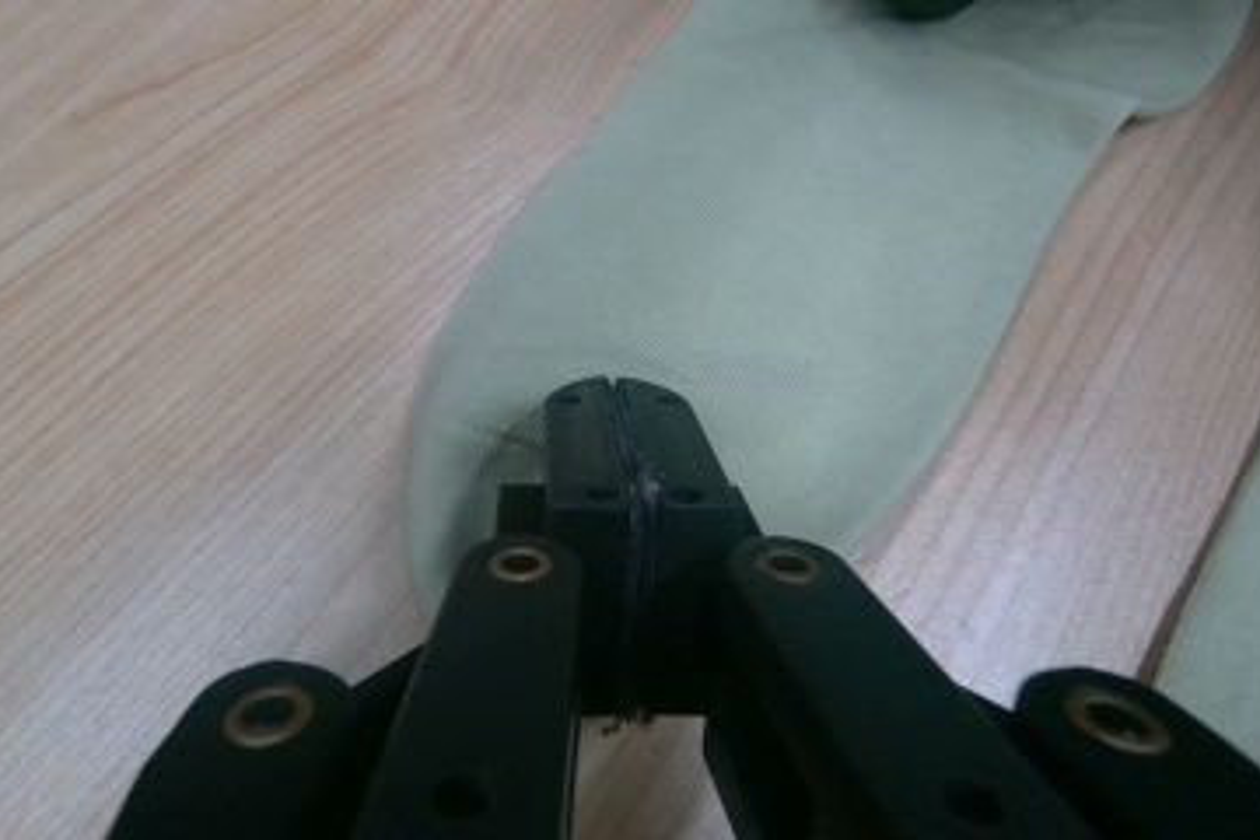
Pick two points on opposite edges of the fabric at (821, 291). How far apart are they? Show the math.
True size ≈ 7.7 cm
Edge pixels: (598, 127), (964, 397)
Size in the image = √((964 - 598)² + (397 - 127)²) = 455 px
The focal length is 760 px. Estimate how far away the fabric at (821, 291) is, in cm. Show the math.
Depth = focal length · true size / size in the image = 760 · 7.7 / 455 = 12.9 cm
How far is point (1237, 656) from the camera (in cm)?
10.2
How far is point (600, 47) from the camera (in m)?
0.146
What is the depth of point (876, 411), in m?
0.117
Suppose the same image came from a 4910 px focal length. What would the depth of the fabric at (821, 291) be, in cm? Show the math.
Depth = focal length · true size / size in the image = 4910 · 7.7 / 455 = 83.1 cm
